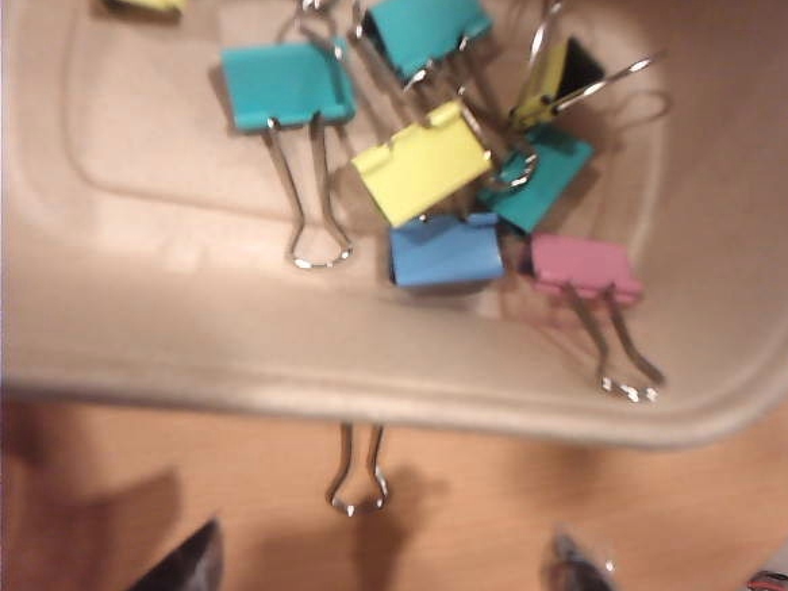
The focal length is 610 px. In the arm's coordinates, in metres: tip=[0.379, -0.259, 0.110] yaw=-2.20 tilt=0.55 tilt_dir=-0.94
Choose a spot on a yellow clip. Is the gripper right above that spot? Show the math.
Yellow clip: at (410, 172)
Spot straight below the gripper: (362, 457)
Offset right in the image: about 0.007 m
Offset up in the image: about 0.066 m
Image right, in the arm's axes = (cos(yaw), sin(yaw)) = (cos(-2.20), sin(-2.20)) = (-0.589, -0.808)
Image up, in the arm's axes = (-sin(yaw), cos(yaw)) = (0.808, -0.589)
Move = offset right * image right + offset up * image up = 0.007 * (-0.589, -0.808) + 0.066 * (0.808, -0.589) = (0.049, -0.045) m
Target = tip + move = (0.379, -0.259) + (0.049, -0.045) = (0.428, -0.304) m
Distance to move = sqrt(0.049^2 + (-0.045)^2) = 0.067 m
Lined up (within 0.02 m)? 0.067 >= 0.02, so no
